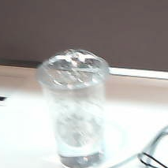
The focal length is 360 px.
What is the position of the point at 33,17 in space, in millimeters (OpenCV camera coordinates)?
(-102, -135, 736)

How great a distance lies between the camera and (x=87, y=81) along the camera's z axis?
446 millimetres

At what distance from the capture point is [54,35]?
0.743 metres

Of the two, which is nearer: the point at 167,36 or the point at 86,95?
the point at 86,95

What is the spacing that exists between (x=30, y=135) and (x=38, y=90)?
0.147 meters

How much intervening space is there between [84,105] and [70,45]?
1.002ft

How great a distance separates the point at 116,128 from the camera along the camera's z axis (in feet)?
1.959

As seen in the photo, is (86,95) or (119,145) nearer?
(86,95)

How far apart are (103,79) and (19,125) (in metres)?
0.232

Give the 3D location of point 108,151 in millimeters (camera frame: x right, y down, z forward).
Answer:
(37, 101, 549)

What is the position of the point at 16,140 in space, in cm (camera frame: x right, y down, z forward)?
(-10.5, 8.9, 59.5)

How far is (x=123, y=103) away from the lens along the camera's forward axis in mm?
664

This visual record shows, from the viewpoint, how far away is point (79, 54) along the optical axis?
0.498 metres

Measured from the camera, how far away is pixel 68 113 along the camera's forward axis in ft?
1.515

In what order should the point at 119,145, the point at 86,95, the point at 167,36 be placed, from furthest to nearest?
the point at 167,36 > the point at 119,145 > the point at 86,95

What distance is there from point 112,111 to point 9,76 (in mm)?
270

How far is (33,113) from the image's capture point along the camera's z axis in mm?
661

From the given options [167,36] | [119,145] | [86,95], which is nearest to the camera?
[86,95]

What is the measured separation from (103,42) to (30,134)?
0.233 m

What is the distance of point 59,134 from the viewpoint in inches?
19.27

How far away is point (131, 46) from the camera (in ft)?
2.292

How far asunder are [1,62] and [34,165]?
0.388m
